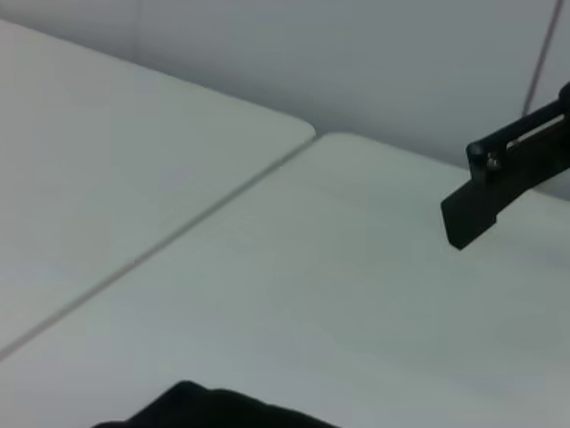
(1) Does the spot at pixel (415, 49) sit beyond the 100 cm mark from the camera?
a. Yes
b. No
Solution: b
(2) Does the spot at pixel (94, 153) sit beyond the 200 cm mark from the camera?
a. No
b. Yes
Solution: a
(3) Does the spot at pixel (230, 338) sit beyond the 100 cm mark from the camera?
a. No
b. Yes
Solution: a
